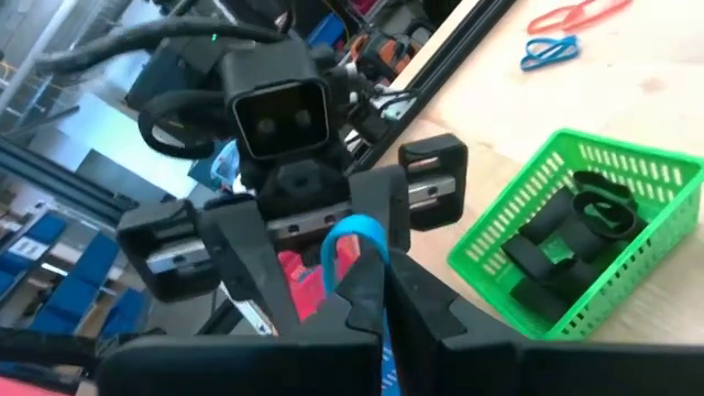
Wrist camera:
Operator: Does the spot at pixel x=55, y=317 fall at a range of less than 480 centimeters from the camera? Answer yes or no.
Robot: Yes
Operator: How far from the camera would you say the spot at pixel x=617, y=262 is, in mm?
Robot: Close to 212 millimeters.
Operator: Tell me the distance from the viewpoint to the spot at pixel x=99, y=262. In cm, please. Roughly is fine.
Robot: Looks like 330 centimeters.
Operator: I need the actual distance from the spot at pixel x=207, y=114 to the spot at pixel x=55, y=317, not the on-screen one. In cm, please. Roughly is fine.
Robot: They're about 365 centimeters apart.
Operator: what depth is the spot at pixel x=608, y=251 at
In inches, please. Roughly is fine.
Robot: 10 inches.
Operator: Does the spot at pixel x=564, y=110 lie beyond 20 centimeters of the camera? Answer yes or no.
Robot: Yes
